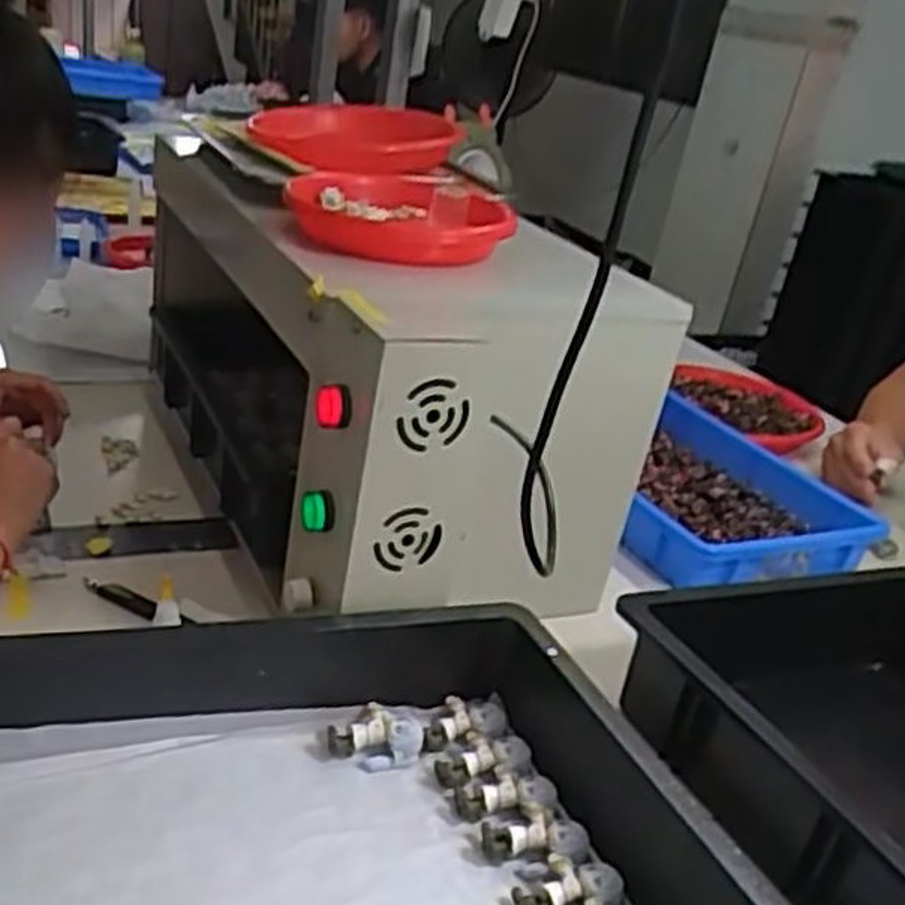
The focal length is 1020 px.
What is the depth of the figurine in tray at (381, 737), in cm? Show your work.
Edge pixels: (328, 726), (421, 752)
Real size ≈ 6.5 cm
Size in the image = √((421 - 328)² + (752 - 726)²) = 97 px
Depth = focal length · real size / size in the image = 1020 · 6.5 / 97 = 68.4 cm
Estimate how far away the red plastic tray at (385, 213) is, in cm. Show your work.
Edge pixels: (290, 214), (517, 221)
Real size ≈ 18.4 cm
Size in the image = √((517 - 290)² + (221 - 214)²) = 227 px
Depth = focal length · real size / size in the image = 1020 · 18.4 / 227 = 82.7 cm
